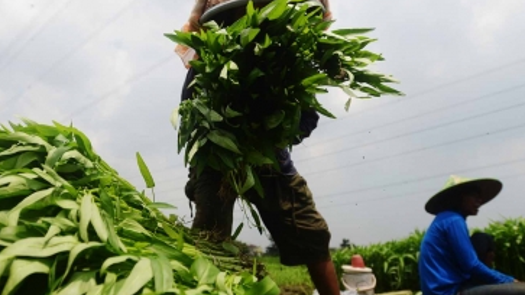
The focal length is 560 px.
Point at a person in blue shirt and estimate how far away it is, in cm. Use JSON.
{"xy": [460, 256], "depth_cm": 372.0}
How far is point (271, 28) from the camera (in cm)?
186.0
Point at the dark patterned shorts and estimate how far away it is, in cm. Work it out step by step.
Location: (272, 211)
Endpoints: (185, 188), (329, 234)
Size in the image = sqrt((329 - 185)^2 + (234 - 188)^2) = 151 px
Physical size ≈ 60.4 cm
Distance = focal length * physical size / size in the image = 560 * 60.4 / 151 = 224.0 cm
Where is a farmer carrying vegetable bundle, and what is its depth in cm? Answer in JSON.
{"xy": [266, 107], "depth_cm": 192.0}
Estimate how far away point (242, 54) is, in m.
1.856
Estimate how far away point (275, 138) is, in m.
1.955
